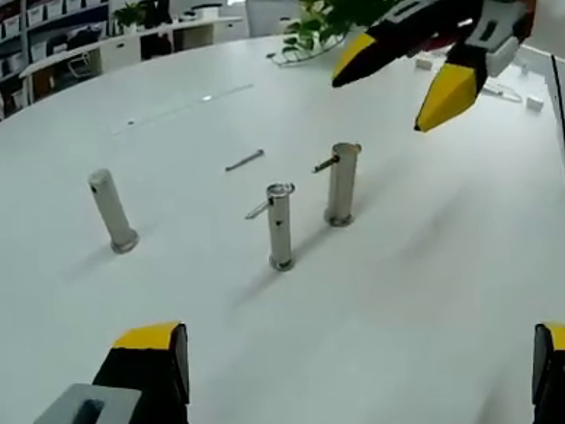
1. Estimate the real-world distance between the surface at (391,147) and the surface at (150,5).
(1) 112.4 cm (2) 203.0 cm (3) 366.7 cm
3
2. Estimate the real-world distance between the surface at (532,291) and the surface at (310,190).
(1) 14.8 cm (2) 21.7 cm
2
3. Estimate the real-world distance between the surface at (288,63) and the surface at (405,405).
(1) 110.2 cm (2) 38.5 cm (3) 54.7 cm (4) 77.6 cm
4
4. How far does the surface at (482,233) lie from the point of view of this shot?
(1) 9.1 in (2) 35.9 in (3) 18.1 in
1
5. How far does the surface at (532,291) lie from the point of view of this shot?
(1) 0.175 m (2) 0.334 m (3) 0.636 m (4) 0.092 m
1
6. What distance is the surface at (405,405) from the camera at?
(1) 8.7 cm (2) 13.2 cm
2
